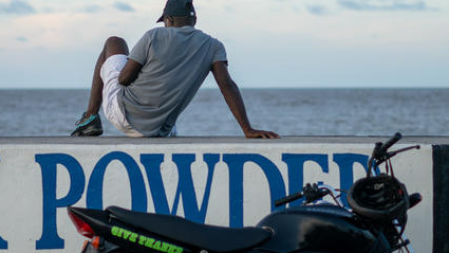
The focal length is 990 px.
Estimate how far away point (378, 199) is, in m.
5.086
